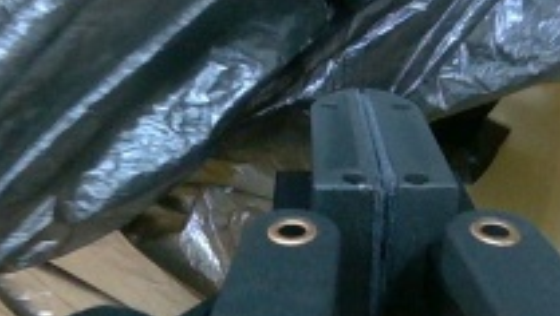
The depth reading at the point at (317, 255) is 6.8 cm.
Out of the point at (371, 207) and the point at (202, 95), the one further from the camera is the point at (202, 95).
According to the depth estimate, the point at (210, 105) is 14.0 cm from the camera.
